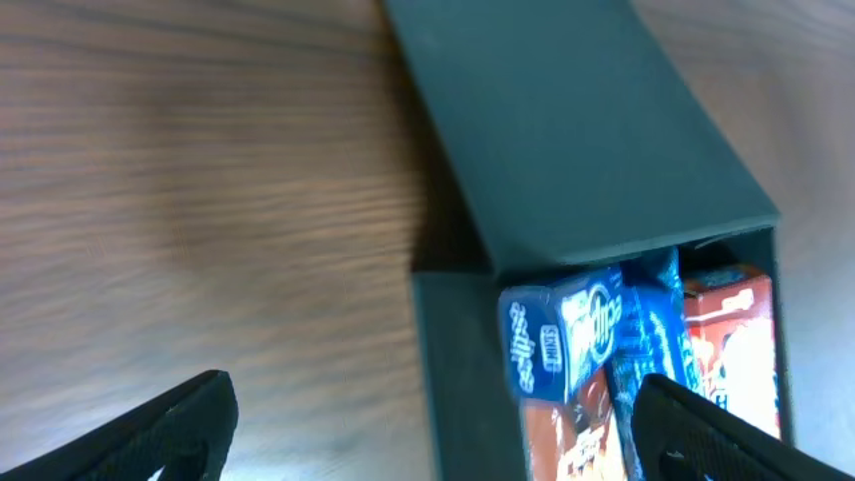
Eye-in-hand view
Input: Does the end effector need a leftward or rightward shift to align with the lid located at [601, 173]?
Output: Right.
Input: How far ahead of the fingertips is the lid located at [601, 173], measured along the gripper's pointing direction?
Output: About 13.2cm.
Input: Along the gripper frame's vertical axis, how far is the lid located at [601, 173] from where the gripper points?
Output: Up 1.0cm.
